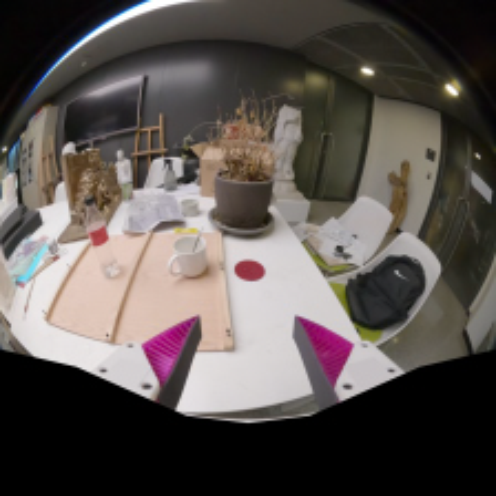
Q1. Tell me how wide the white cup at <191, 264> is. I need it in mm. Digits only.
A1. 79

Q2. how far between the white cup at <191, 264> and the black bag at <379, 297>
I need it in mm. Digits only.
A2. 832

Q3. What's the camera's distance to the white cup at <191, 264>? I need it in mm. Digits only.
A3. 477

